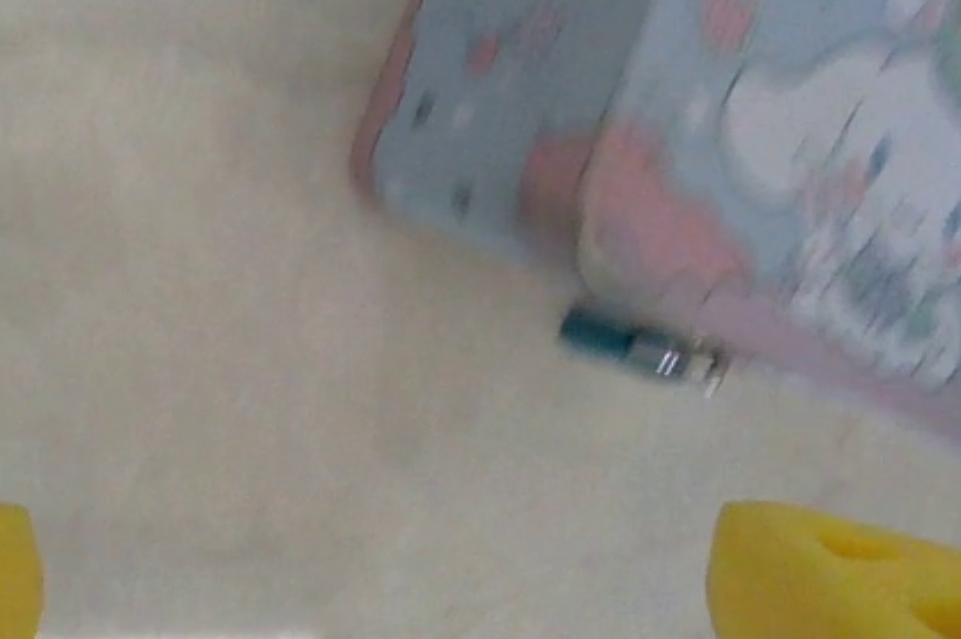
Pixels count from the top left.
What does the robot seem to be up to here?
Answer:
Reaching toward items on a surface
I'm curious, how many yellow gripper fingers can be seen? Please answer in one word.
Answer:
Two
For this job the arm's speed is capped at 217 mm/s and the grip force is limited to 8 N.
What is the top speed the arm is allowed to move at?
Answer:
The arm may move at up to 217 mm/s.
Where's the spot seen at x=771, y=47 relative to the claw, left or right?
Answer:
Right
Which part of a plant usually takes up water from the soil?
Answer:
The roots
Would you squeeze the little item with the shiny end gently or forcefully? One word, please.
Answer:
Gently
